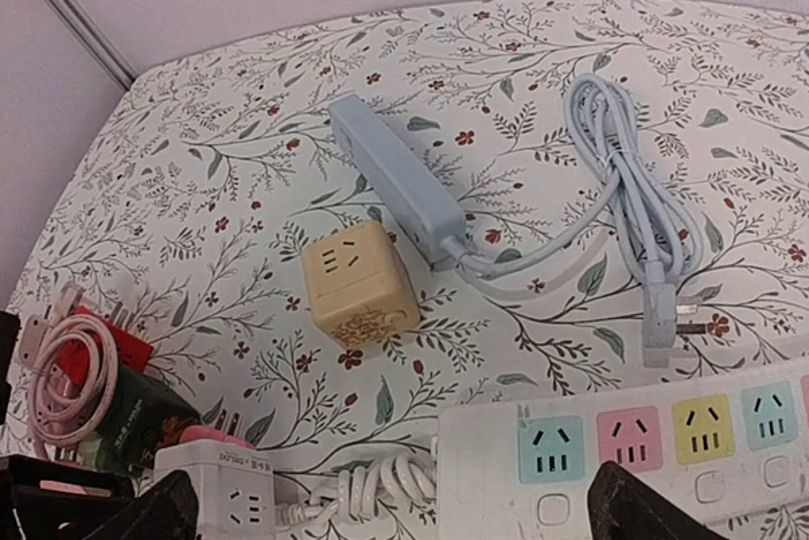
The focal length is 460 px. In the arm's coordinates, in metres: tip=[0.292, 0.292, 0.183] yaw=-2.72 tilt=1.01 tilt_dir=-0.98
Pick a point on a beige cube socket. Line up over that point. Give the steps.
Beige cube socket: at (360, 286)
Where the gripper would land: (467, 507)
Offset right in the image ~ -0.048 m
Offset up in the image ~ 0.125 m
Image right, in the arm's axes = (cos(yaw), sin(yaw)) = (cos(-2.72), sin(-2.72)) = (-0.912, -0.409)
Image up, in the arm's axes = (-sin(yaw), cos(yaw)) = (0.409, -0.912)
Move = offset right * image right + offset up * image up = -0.048 * (-0.912, -0.409) + 0.125 * (0.409, -0.912) = (0.095, -0.094) m
New position = tip + move = (0.292, 0.292) + (0.095, -0.094) = (0.387, 0.198) m
Length of the move = sqrt(0.095**2 + (-0.094)**2) = 0.134 m
Lined up already (within 0.02 m)? 0.134 >= 0.02, so no
